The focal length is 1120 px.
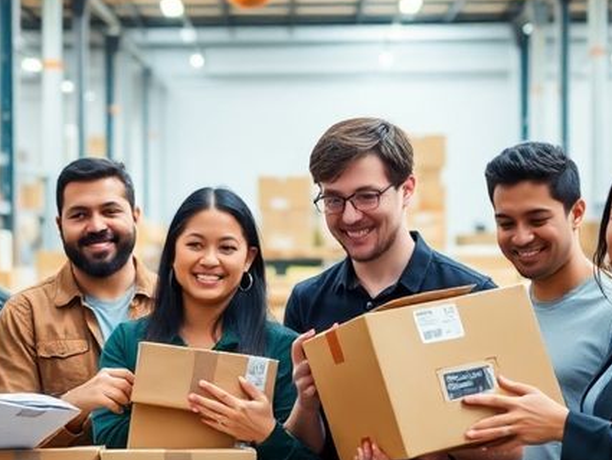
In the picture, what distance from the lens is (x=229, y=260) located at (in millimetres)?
2283

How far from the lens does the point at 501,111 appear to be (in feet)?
62.3

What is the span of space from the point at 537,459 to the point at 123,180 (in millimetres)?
1142

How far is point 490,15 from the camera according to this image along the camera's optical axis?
18.1 metres

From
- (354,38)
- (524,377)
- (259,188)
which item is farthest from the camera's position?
(354,38)

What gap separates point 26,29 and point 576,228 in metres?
16.3

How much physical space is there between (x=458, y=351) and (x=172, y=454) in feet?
1.90

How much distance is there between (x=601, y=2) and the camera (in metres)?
13.0

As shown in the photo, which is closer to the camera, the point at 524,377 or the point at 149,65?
the point at 524,377

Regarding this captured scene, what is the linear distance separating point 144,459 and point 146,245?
1055cm

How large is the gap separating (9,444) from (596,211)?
12.6 metres

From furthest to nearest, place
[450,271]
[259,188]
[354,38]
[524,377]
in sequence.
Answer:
[354,38] → [259,188] → [450,271] → [524,377]

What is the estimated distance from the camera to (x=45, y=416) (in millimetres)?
1980

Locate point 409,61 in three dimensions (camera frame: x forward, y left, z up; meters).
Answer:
(18.83, -1.70, 2.78)

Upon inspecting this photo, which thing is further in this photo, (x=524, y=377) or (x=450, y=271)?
(x=450, y=271)

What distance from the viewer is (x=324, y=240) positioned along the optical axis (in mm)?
11545

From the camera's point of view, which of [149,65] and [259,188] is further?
[149,65]

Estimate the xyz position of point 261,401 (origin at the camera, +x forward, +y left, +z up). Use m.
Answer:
(2.09, 0.08, -0.32)

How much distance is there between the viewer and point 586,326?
7.86 ft

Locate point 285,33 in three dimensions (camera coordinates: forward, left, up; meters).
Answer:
(18.79, 0.35, 3.26)

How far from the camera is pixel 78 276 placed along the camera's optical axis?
268cm

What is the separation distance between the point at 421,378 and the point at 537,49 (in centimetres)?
1546

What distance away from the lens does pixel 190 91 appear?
19.6 m
